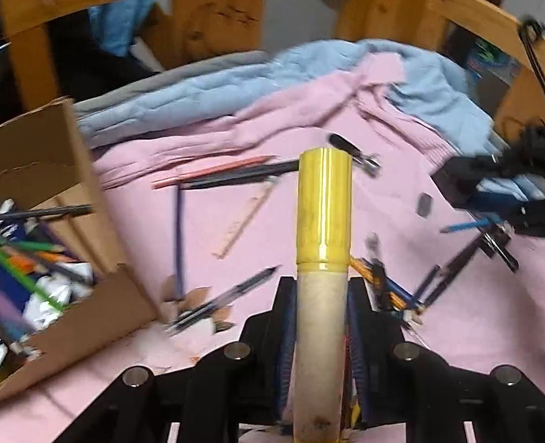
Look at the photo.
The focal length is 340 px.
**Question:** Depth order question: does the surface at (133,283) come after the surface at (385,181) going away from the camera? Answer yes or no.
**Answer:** No.

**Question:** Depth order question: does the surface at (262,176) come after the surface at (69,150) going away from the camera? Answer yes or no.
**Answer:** Yes.

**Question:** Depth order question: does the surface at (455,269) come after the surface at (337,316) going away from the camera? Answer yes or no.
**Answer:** Yes.

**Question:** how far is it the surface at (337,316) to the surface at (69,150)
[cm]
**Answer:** 30.3

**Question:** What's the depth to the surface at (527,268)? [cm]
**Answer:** 32.1

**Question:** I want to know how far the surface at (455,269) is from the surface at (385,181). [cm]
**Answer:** 14.2

